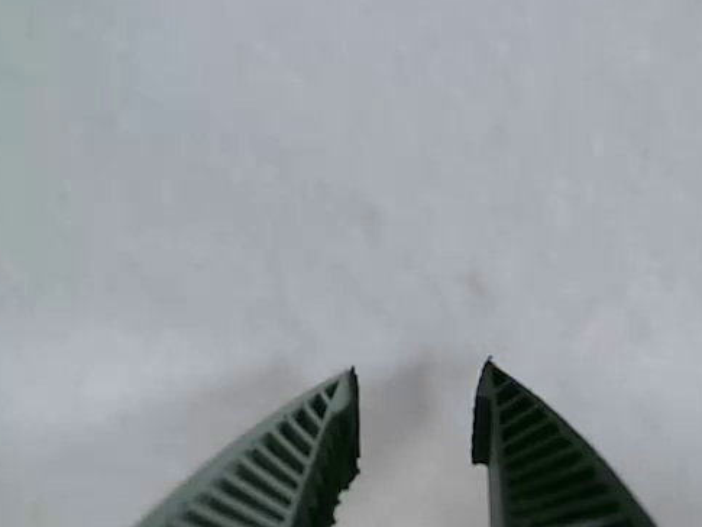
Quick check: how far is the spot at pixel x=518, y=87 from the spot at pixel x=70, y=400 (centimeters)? About 11.2cm.
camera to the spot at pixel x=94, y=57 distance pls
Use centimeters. About 13.1cm.
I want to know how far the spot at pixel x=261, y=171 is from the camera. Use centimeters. About 13.3cm.
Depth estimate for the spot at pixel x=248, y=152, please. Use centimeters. About 13.2cm.
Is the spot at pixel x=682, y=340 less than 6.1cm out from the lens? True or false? False.
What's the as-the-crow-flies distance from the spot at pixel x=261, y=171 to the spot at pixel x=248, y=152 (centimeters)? About 0.4cm.
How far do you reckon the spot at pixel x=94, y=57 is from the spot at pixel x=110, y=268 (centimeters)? About 4.1cm.
